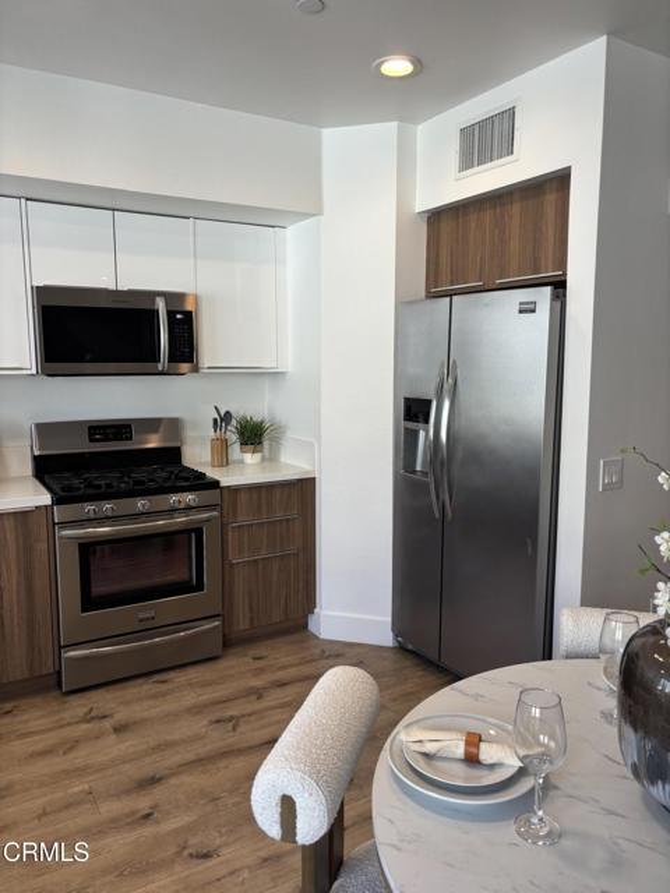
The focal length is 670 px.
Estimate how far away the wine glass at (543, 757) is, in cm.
109.4
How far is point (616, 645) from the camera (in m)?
1.37
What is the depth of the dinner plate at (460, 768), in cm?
125.9
